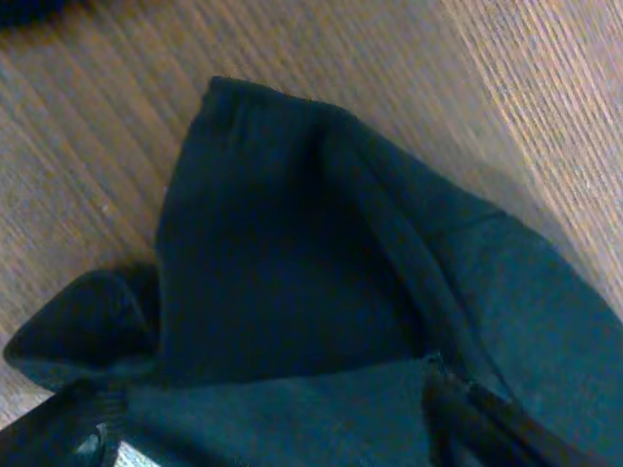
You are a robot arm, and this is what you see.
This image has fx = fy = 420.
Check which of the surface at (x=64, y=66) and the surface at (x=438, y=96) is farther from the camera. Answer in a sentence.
The surface at (x=438, y=96) is deeper.
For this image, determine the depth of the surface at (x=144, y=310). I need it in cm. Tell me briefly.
Approximately 9.4 centimetres.
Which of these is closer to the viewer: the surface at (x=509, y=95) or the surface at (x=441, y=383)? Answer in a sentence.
That's the surface at (x=441, y=383).
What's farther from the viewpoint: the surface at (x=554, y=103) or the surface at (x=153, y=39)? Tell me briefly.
Looks like the surface at (x=554, y=103).
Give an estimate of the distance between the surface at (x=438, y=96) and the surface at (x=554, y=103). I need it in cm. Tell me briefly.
Around 3.9 centimetres.
